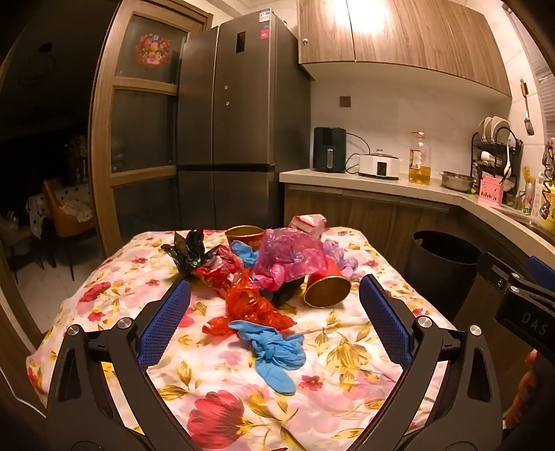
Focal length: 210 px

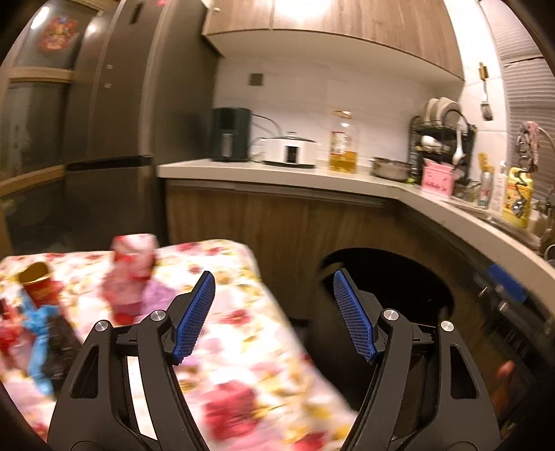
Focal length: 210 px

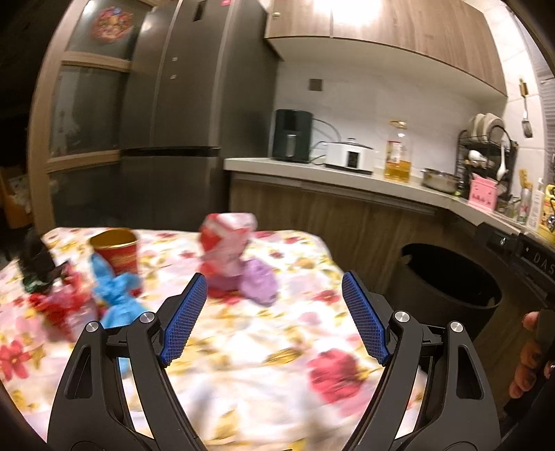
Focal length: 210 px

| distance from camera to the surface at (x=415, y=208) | 27.9 inches |
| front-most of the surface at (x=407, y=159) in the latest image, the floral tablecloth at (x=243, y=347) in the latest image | the floral tablecloth at (x=243, y=347) in the latest image |
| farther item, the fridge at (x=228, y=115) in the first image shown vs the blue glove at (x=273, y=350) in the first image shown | the fridge |
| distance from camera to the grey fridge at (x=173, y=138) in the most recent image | 31.4 inches |
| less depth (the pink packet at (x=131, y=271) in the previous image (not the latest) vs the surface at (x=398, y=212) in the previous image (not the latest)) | the pink packet at (x=131, y=271) in the previous image (not the latest) |
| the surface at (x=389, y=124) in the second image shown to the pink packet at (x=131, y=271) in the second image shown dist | 57.5 inches |
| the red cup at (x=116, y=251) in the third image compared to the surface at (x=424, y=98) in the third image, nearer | the red cup at (x=116, y=251) in the third image |
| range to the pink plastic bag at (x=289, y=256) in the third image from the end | 12.8 inches |
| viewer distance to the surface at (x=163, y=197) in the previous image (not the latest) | 32.9 inches |
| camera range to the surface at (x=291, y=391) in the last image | 5.9 inches |
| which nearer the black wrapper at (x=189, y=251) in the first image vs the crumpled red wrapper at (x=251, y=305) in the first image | the crumpled red wrapper |
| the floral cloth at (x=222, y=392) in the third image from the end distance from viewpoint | 6.9 inches |
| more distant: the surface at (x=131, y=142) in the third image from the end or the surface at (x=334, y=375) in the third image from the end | the surface at (x=131, y=142) in the third image from the end |
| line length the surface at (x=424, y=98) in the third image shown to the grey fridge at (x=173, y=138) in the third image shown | 59.1 inches |
